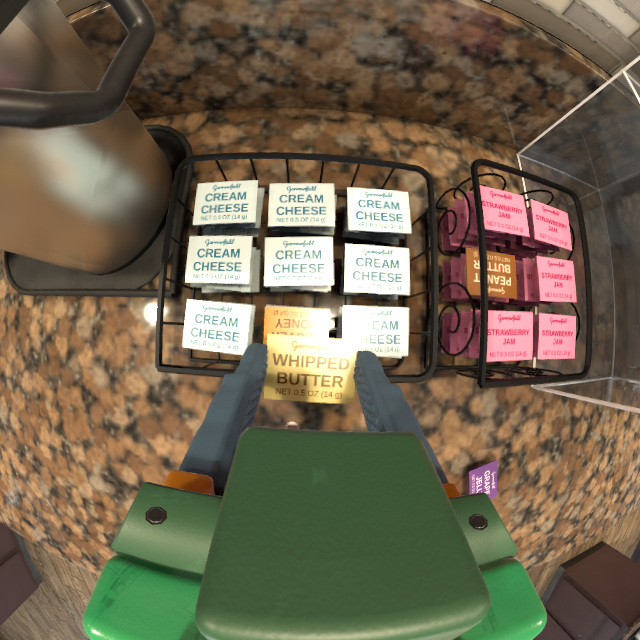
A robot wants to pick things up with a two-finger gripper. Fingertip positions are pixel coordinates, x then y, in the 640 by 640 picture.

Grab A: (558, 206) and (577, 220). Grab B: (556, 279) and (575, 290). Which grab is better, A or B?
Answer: B

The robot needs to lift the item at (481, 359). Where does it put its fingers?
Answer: [[446, 268], [477, 272]]

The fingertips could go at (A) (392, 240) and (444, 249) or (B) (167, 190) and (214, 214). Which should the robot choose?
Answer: A

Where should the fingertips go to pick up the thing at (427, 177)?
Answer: [[331, 201], [335, 153]]

